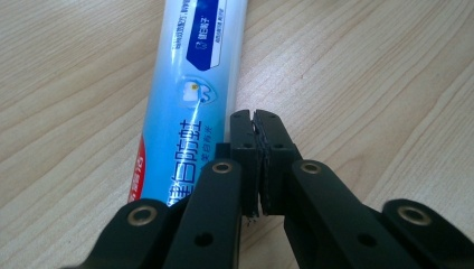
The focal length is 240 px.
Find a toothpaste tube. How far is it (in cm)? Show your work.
Location: (191, 99)
Edges: (150, 93), (233, 109)
Size in the image = √((233 - 150)² + (109 - 93)²) = 85 px
Actual size ≈ 3.7 cm
Distance from the camera = focal length × actual size / size in the image = 240 × 3.7 / 85 = 10.4 cm
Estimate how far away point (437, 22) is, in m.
0.165
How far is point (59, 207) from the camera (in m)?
0.113
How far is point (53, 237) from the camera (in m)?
0.109
